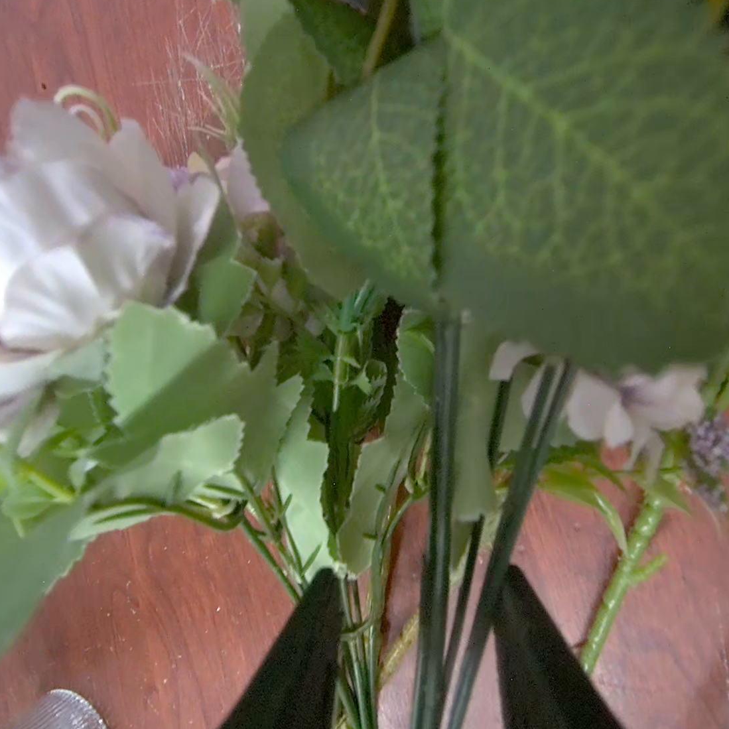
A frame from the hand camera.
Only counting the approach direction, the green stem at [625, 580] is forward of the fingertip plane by 3.5 centimeters.
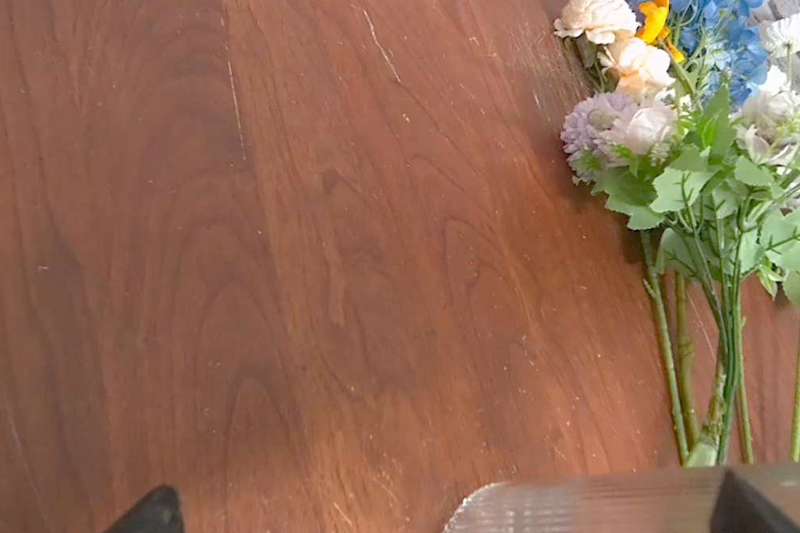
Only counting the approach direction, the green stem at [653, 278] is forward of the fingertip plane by 27.7 centimeters.
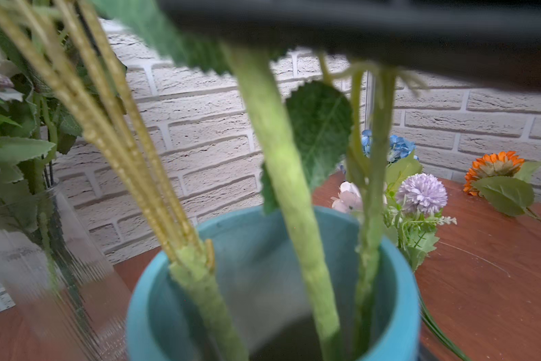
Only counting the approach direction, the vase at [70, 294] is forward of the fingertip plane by 9.6 centimeters.
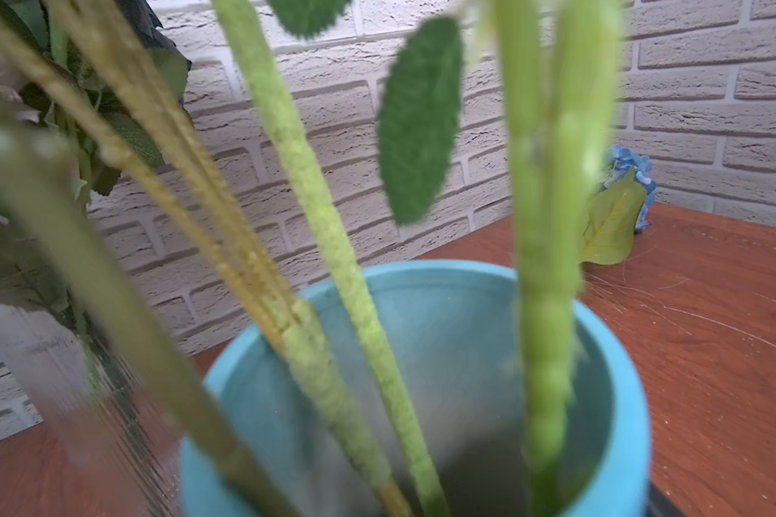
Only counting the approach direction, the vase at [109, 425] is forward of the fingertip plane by 10.1 centimeters.
